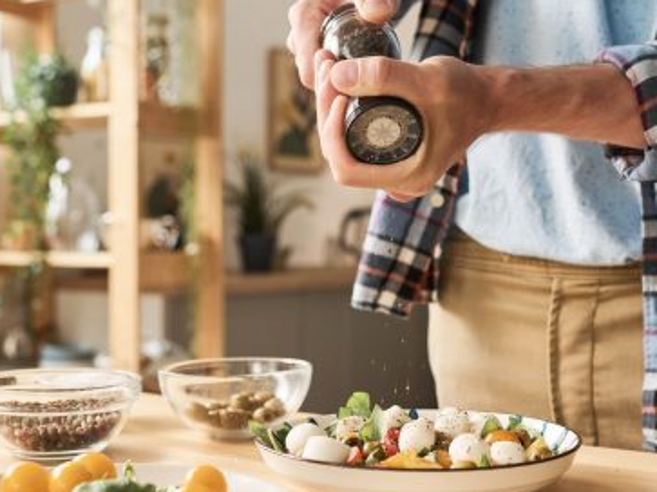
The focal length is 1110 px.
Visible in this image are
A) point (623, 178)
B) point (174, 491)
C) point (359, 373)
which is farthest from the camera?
point (359, 373)

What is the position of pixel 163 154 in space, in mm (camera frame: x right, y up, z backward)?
(-557, 310, -3805)

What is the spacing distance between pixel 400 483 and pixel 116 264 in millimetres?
2368

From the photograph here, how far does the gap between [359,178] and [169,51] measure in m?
2.35

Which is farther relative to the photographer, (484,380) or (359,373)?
(359,373)

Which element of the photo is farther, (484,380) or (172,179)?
(172,179)

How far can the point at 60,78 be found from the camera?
3185 millimetres

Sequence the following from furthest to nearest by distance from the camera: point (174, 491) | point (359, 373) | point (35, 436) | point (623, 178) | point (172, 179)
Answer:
1. point (359, 373)
2. point (172, 179)
3. point (623, 178)
4. point (35, 436)
5. point (174, 491)

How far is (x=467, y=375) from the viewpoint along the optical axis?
1.34 metres

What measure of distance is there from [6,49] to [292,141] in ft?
3.92

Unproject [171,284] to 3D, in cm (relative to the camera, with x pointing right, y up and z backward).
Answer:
(-43, -11, -310)

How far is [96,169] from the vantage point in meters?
3.88

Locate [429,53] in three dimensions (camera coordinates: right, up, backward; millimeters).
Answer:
(119, 227, -1303)

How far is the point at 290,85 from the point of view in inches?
172

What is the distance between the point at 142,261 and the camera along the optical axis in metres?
3.00

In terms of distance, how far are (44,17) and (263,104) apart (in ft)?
3.16

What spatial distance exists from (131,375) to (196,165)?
2.09 metres

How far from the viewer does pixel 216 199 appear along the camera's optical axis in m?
3.16

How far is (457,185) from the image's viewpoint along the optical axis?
1.29m

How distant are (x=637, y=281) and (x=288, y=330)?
2756 millimetres

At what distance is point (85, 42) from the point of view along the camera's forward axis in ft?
12.5

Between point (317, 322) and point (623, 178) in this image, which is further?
point (317, 322)

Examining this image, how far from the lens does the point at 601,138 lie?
1.00 metres
